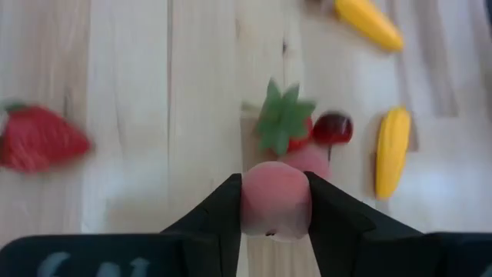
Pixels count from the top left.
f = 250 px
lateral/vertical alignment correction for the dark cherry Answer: Right by 1.6 inches; up by 0.5 inches
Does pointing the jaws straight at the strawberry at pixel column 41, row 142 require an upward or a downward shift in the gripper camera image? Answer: Up
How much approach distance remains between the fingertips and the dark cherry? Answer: About 1.8 inches
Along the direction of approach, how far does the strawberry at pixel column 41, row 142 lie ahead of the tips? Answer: About 0.3 inches
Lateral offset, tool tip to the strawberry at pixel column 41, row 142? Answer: Left by 4.1 inches
